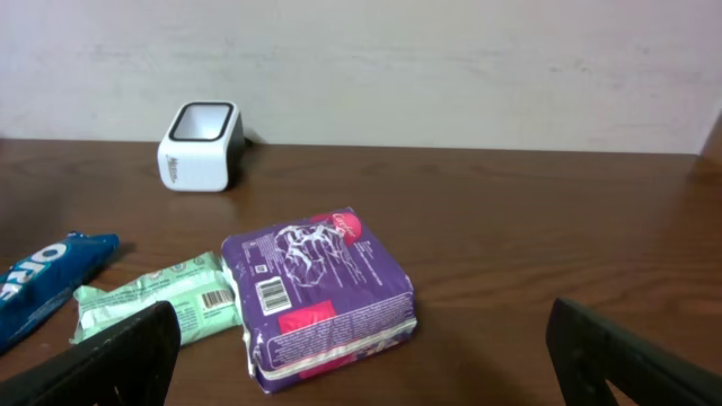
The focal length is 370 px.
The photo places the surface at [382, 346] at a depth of 26 centimetres.
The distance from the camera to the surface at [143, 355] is 8 centimetres.
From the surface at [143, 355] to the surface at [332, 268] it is 18 centimetres.
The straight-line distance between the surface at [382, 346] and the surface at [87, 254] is 28 centimetres.
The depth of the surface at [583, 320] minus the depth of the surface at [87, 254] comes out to -25 centimetres.
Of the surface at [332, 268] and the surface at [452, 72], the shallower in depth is the surface at [332, 268].
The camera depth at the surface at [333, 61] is 53 centimetres.
